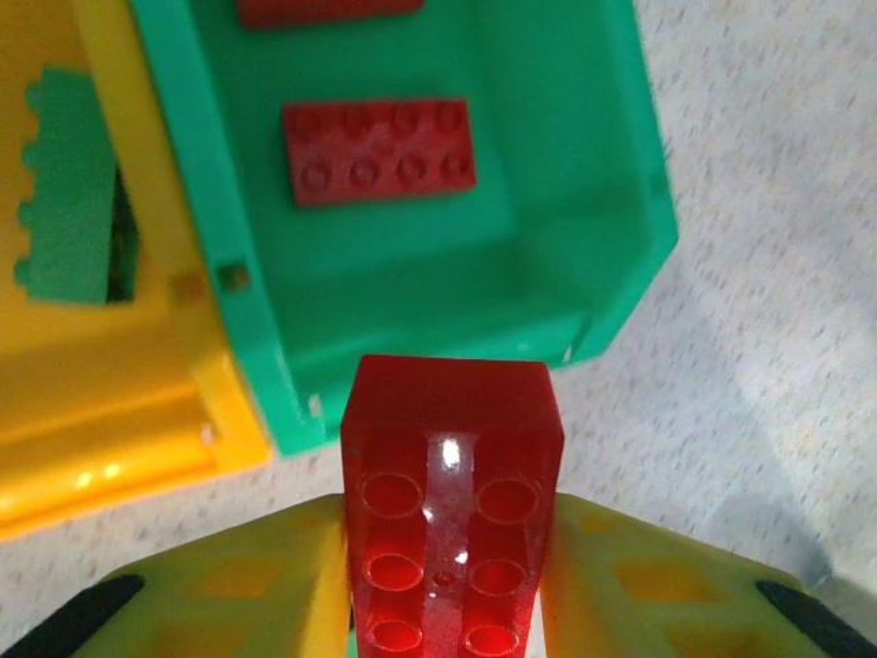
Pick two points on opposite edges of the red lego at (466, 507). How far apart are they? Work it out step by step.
Real span ≈ 3.1 cm
Opposite edges: (346, 507), (554, 507)
Span in the image = 554 - 346 = 208 px
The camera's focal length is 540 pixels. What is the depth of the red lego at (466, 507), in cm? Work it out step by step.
Distance from the camera = focal length · real span / span in the image = 540 · 3.1 / 208 = 8.0 cm
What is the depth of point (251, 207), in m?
0.184
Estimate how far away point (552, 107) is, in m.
0.169
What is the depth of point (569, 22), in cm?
15.0
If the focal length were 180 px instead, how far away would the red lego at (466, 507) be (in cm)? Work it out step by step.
Distance from the camera = focal length · real span / span in the image = 180 · 3.1 / 208 = 2.7 cm
